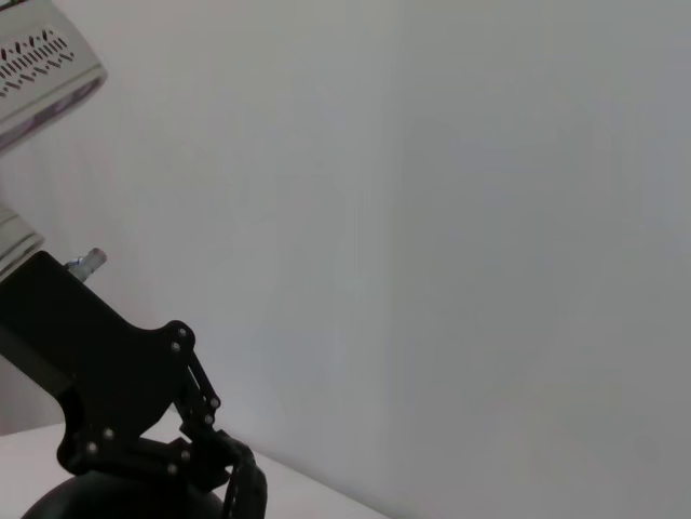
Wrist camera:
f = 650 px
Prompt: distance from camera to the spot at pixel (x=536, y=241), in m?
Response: 0.44 m

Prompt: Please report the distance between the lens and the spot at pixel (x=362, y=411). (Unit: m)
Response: 0.58 m

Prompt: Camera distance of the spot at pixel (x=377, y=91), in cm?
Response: 52 cm

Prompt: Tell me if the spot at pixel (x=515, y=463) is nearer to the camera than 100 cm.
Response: yes

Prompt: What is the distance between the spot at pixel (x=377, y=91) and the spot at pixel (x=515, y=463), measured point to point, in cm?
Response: 30 cm

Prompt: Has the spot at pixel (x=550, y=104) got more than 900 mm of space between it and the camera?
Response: no

